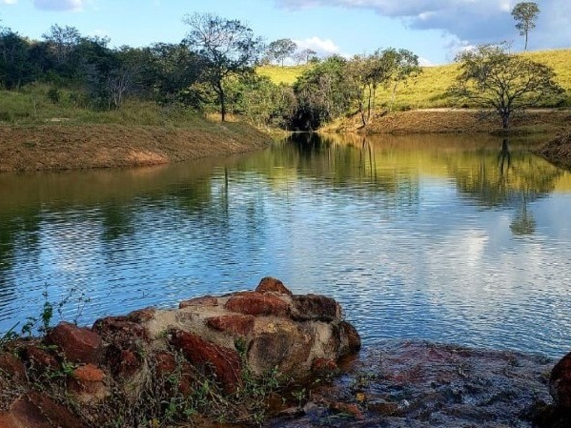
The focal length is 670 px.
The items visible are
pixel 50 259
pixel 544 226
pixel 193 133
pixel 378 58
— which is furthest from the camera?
pixel 378 58

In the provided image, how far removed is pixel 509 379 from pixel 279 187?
19.7m

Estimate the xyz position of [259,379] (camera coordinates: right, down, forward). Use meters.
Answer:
(-0.29, 1.88, 7.67)

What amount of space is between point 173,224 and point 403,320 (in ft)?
31.2

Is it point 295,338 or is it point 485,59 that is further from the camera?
point 485,59

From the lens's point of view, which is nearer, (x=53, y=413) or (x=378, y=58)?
(x=53, y=413)

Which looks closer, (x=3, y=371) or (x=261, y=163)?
(x=3, y=371)

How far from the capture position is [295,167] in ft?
119

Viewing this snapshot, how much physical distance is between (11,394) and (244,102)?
2840 inches

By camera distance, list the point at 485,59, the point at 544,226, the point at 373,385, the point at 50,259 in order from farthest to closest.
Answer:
1. the point at 485,59
2. the point at 544,226
3. the point at 50,259
4. the point at 373,385

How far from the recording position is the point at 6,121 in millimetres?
36667

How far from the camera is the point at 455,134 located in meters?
66.0

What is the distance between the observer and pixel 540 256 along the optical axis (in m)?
13.5

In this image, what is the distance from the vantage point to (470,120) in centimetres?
6875

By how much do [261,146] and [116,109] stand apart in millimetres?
13103

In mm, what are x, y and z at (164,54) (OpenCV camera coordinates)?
(-11651, -15341, 65382)

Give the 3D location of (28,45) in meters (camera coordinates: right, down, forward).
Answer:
(-26.90, -17.65, 71.48)

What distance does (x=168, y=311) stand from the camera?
7.83m

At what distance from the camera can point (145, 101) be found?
52816mm

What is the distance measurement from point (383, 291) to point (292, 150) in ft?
134

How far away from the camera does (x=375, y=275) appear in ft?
40.8

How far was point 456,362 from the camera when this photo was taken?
27.0ft

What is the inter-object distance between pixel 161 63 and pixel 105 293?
176ft
